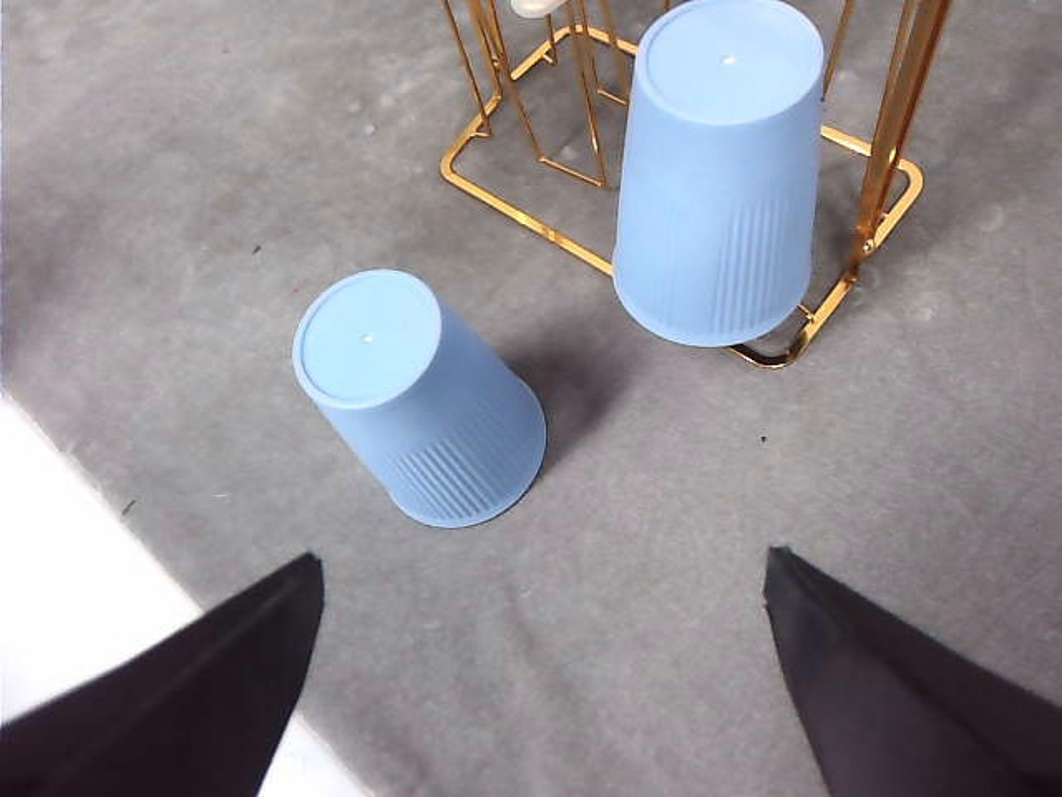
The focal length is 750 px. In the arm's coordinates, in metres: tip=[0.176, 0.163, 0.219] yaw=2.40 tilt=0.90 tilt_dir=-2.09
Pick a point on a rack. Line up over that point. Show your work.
Rack: at (528, 221)
Going straight down, the gripper lands at: (672, 710)
Offset right in the image ≈ -0.057 m
Offset up in the image ≈ 0.241 m
Image right, in the arm's axes = (cos(yaw), sin(yaw)) = (cos(2.40), sin(2.40)) = (-0.737, 0.675)
Image up, in the arm's axes = (-sin(yaw), cos(yaw)) = (-0.675, -0.737)
Move = offset right × image right + offset up × image up = -0.057 × (-0.737, 0.675) + 0.241 × (-0.675, -0.737) = (-0.121, -0.216) m
New position = tip + move = (0.176, 0.163) + (-0.121, -0.216) = (0.055, -0.053) m
Length of the move = √((-0.121)² + (-0.216)²) = 0.248 m
Already lined up (within 0.02 m)? 0.248 ≥ 0.02, so no
